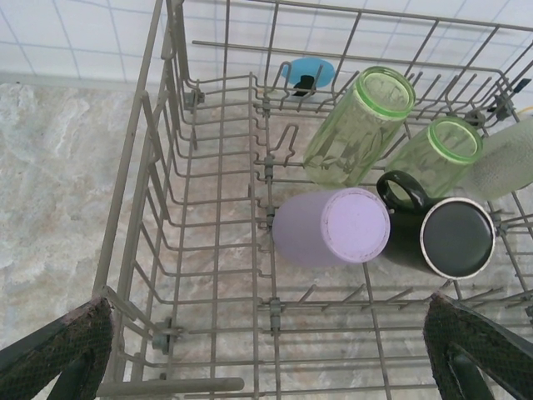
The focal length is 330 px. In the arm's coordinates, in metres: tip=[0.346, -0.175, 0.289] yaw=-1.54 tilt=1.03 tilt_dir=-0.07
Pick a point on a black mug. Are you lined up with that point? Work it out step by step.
Black mug: at (445, 237)
Spot straight below the gripper: (228, 375)
Offset right in the picture ~ 0.194 m
Offset up in the picture ~ 0.109 m
Picture right, in the arm's axes = (cos(yaw), sin(yaw)) = (cos(-1.54), sin(-1.54)) = (0.031, -1.000)
Picture up, in the arm's axes = (-sin(yaw), cos(yaw)) = (1.000, 0.031)
Move = offset right * picture right + offset up * picture up = 0.194 * (0.031, -1.000) + 0.109 * (1.000, 0.031) = (0.115, -0.191) m
Goal = tip + move = (0.346, -0.175) + (0.115, -0.191) = (0.461, -0.366) m
Length of the move = sqrt(0.115**2 + (-0.191)**2) = 0.223 m
Lined up (within 0.02 m)? 0.223 >= 0.02, so no
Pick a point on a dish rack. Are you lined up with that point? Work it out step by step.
Dish rack: at (219, 320)
Spot straight below the gripper: (228, 375)
Offset right in the picture ~ -0.013 m
Offset up in the picture ~ 0.054 m
Picture right, in the arm's axes = (cos(yaw), sin(yaw)) = (cos(-1.54), sin(-1.54)) = (0.031, -1.000)
Picture up, in the arm's axes = (-sin(yaw), cos(yaw)) = (1.000, 0.031)
Move = offset right * picture right + offset up * picture up = -0.013 * (0.031, -1.000) + 0.054 * (1.000, 0.031) = (0.054, 0.015) m
Goal = tip + move = (0.346, -0.175) + (0.054, 0.015) = (0.400, -0.160) m
Length of the move = sqrt(0.054**2 + 0.015**2) = 0.056 m
Lined up (within 0.02 m)? 0.056 >= 0.02, so no
